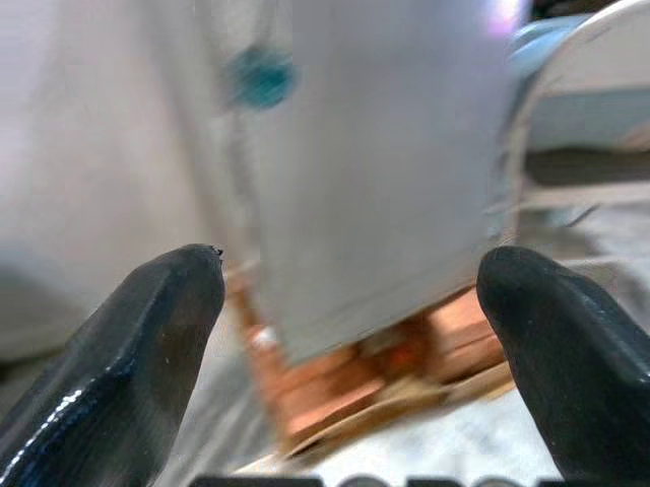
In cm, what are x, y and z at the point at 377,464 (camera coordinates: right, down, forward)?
(9.7, 42.5, 79.5)

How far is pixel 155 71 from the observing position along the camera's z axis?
85.8 cm

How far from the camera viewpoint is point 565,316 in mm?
72

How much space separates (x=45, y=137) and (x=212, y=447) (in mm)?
711

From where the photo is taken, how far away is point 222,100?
0.45m

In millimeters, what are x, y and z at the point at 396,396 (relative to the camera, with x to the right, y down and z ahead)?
(149, 327, 885)

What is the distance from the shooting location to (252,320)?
0.99 m

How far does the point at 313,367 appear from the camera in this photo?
86.0 centimetres

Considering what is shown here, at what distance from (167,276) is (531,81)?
2.666ft

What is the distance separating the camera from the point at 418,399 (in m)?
0.86

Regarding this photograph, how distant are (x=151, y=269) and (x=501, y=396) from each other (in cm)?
95.8

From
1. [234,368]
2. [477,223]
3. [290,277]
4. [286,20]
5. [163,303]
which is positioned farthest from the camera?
[234,368]

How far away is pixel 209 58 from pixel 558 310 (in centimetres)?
42.9

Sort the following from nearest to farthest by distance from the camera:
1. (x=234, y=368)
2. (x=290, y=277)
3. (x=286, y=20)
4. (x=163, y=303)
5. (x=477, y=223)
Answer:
(x=163, y=303) → (x=286, y=20) → (x=290, y=277) → (x=477, y=223) → (x=234, y=368)

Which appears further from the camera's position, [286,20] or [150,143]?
[150,143]

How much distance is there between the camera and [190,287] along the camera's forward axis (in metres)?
0.08

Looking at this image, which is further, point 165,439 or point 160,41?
point 160,41

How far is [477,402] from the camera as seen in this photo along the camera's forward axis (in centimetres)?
87.6

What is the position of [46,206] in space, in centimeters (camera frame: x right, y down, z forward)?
(-59.2, -7.7, 87.7)

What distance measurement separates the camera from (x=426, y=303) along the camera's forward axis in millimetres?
818

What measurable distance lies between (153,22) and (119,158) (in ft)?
0.94

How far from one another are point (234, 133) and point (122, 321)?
434 millimetres

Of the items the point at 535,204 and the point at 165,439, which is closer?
the point at 165,439
